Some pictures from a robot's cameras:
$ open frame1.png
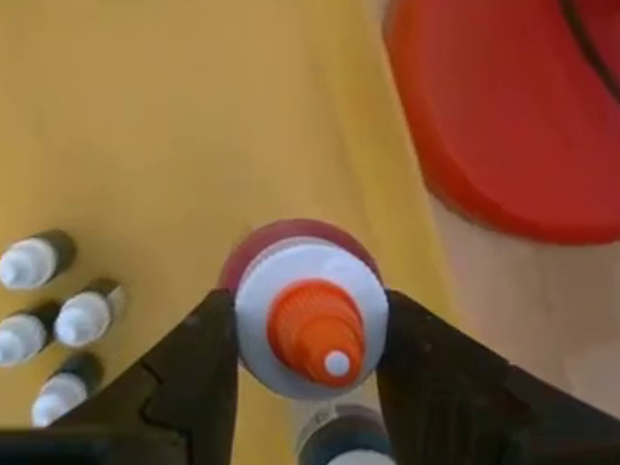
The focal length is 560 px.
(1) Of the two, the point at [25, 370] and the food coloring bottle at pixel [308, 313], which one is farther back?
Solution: the point at [25, 370]
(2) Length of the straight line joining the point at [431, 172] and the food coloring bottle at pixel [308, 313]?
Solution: about 15.0 centimetres
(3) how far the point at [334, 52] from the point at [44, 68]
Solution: about 11.9 centimetres
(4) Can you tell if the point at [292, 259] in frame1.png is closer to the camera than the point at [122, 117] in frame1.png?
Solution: yes
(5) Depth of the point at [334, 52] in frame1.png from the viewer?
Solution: about 23.1 centimetres
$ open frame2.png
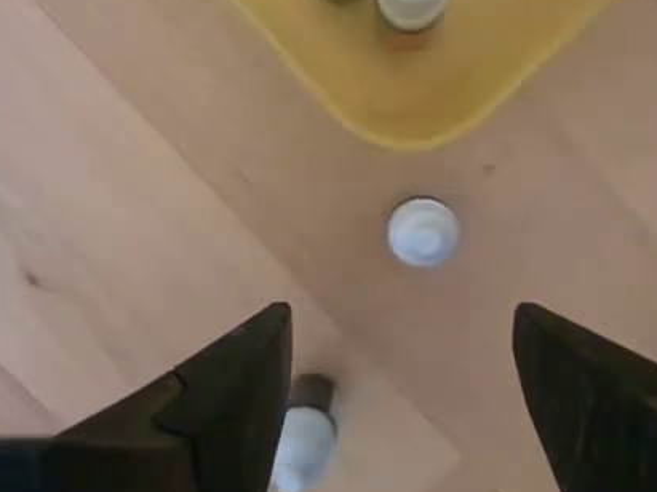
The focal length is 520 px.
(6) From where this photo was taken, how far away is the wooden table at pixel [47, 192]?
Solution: about 17.3 centimetres
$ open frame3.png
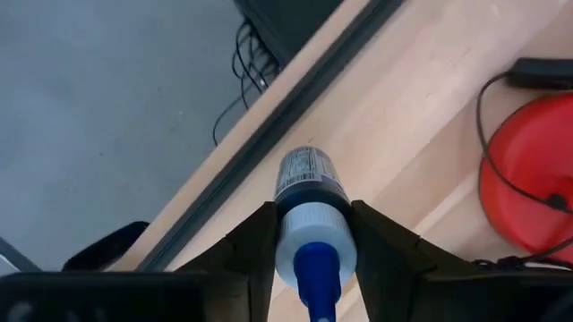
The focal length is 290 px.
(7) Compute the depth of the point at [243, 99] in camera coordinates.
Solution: about 106.9 centimetres
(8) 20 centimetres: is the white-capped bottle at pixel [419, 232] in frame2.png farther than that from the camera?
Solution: no
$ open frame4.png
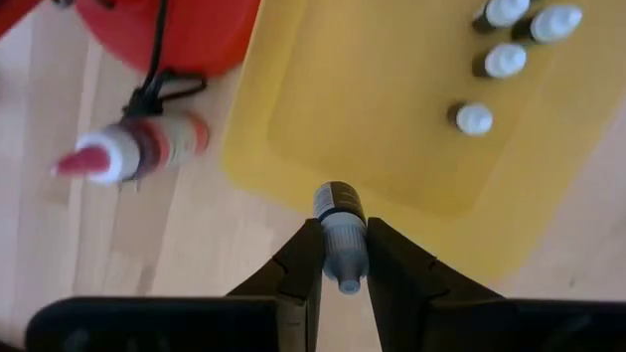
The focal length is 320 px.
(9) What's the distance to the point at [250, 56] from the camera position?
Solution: about 23.5 centimetres
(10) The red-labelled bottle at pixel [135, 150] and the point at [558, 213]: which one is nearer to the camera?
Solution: the red-labelled bottle at pixel [135, 150]
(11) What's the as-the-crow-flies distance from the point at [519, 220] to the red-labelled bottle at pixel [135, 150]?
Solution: about 26.1 centimetres
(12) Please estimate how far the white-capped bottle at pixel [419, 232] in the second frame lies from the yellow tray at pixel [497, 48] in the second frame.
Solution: about 7.4 centimetres
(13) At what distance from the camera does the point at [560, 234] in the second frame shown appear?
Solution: about 15.9 centimetres
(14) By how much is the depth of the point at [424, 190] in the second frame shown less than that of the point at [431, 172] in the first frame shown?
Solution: 6.7 centimetres
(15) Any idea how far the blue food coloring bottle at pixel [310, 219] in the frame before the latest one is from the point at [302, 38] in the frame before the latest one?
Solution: about 54.9 centimetres
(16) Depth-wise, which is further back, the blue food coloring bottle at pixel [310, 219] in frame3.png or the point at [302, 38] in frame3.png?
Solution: the point at [302, 38] in frame3.png
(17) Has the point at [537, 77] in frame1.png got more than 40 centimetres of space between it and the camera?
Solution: no
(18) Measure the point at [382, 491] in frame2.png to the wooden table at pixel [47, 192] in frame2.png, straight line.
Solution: about 14.9 centimetres
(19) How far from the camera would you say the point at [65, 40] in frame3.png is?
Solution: about 108.3 centimetres
